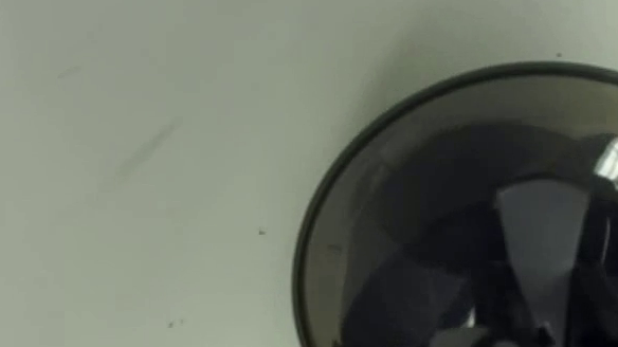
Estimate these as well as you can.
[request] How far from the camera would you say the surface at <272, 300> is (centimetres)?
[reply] about 31.8 cm
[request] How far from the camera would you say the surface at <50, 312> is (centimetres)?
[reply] about 33.2 cm
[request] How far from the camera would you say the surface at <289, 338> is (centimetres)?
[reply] about 32.5 cm
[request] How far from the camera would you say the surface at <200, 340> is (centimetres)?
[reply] about 33.0 cm
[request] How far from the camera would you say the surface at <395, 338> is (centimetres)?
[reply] about 17.6 cm
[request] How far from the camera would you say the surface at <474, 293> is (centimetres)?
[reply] about 16.3 cm
